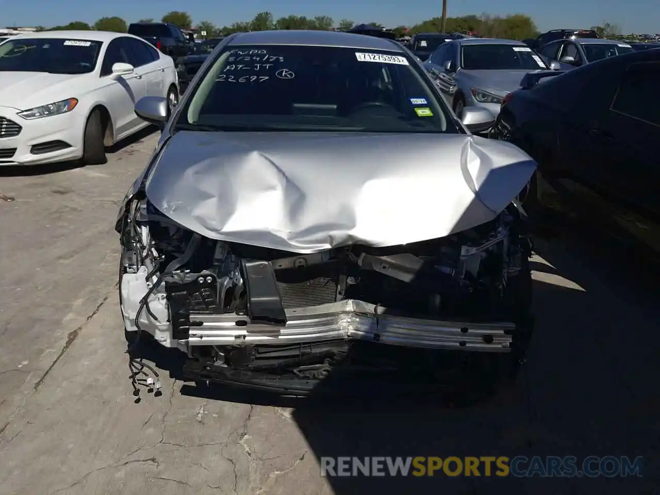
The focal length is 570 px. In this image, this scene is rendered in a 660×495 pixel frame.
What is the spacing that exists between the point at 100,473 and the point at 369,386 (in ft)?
3.95

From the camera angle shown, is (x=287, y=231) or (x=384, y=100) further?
(x=384, y=100)

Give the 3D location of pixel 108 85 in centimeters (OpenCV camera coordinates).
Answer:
(-279, -203, 719)

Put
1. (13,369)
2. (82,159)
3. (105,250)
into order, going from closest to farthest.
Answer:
(13,369)
(105,250)
(82,159)

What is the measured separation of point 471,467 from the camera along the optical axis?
2566 mm

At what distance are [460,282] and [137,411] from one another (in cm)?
168

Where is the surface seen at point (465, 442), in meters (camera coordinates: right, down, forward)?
(0.64, 0.92, 2.69)

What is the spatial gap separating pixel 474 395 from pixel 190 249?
4.91 ft

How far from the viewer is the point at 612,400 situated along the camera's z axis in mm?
3010

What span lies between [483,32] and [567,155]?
46.8 m

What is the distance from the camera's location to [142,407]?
2844 millimetres

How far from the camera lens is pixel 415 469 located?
255cm

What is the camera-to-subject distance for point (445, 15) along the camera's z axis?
3394 centimetres

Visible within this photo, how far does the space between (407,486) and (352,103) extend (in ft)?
7.21

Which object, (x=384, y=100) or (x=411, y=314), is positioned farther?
(x=384, y=100)

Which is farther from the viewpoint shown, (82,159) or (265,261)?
(82,159)

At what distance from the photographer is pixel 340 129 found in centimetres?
329

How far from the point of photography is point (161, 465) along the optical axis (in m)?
2.49

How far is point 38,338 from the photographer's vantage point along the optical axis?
3.39m

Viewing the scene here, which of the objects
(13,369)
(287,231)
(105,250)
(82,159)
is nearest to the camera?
(287,231)

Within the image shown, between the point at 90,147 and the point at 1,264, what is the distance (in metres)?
2.92

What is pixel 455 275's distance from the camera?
8.36ft

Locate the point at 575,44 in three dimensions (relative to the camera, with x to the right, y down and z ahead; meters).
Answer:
(4.71, -3.89, 10.97)
